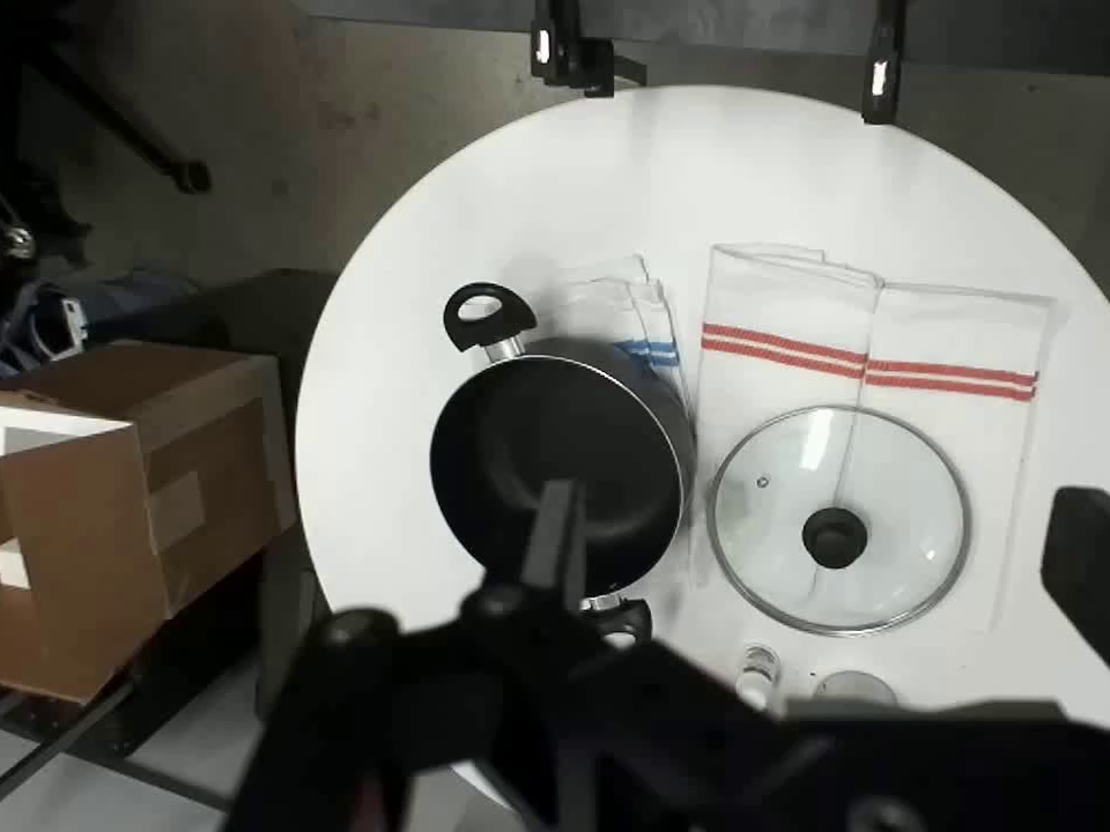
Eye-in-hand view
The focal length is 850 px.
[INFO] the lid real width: 24.8 centimetres
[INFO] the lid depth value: 78.4 centimetres
